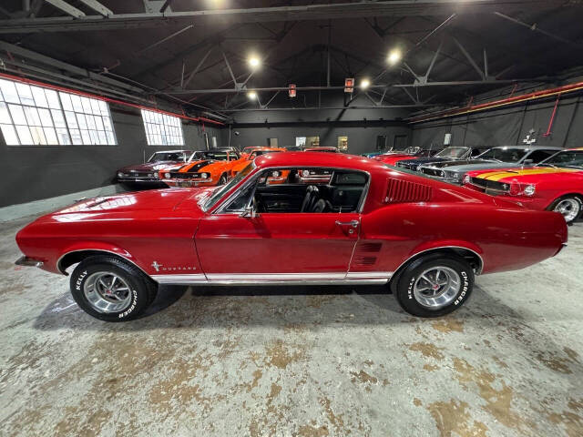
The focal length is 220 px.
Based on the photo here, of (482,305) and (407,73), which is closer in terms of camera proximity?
(482,305)

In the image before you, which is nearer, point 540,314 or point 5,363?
point 5,363

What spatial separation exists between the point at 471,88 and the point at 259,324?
17006mm

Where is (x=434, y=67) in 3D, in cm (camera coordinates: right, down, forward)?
(704, -744, 1105)

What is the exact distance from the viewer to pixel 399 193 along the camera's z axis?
1969mm

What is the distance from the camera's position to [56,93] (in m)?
6.75

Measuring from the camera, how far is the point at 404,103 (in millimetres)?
17984

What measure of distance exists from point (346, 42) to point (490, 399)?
13.9 m

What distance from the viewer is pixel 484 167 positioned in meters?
5.27

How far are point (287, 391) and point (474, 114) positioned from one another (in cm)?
1746

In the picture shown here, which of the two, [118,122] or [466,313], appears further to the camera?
[118,122]

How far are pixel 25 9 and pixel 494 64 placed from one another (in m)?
14.7

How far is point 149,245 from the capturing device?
194 centimetres

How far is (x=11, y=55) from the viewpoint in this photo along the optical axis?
544 centimetres

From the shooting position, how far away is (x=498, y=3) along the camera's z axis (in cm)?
412

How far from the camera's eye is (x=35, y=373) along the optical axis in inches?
67.0

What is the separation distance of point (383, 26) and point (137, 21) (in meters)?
8.76

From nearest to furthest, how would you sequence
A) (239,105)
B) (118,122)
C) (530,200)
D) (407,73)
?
(530,200) < (118,122) < (407,73) < (239,105)

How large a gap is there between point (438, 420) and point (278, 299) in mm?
1575

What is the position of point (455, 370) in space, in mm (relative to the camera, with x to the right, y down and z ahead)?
(1240, 1143, 1688)

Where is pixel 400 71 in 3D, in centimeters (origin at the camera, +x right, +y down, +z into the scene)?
(622, -840, 1279)

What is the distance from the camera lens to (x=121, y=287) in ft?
7.07

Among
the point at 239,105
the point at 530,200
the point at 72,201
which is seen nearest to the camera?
the point at 530,200
